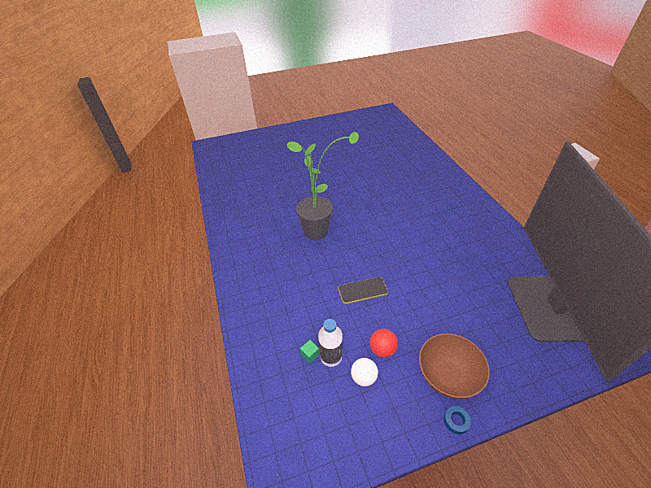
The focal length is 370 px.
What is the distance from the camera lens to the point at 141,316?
2.190 metres

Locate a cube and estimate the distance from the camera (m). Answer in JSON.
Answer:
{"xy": [309, 351], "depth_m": 0.957}

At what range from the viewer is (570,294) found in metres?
0.955

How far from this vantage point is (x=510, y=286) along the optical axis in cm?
111.4

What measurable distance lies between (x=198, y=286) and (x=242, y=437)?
161.4 centimetres

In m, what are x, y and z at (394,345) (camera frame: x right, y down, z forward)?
(0.176, 0.259, 0.941)

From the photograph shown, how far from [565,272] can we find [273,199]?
1.001m

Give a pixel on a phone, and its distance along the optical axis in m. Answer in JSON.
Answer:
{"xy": [362, 290], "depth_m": 1.122}

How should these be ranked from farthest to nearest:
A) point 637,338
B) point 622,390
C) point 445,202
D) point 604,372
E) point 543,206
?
point 622,390 > point 445,202 > point 543,206 > point 604,372 > point 637,338

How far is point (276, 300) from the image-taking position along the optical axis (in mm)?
1117

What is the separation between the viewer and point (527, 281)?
112.3cm

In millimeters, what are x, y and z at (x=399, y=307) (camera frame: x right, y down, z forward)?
(220, 186, 1086)

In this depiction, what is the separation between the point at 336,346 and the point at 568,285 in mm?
629

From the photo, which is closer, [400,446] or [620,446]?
[400,446]

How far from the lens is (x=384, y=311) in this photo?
107.6 centimetres

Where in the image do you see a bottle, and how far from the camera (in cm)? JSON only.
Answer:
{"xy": [330, 343], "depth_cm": 88.3}

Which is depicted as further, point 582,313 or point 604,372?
point 582,313

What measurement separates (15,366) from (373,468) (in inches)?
84.69

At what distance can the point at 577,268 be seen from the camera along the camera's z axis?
3.042 feet

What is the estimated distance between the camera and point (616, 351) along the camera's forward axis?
80.4cm
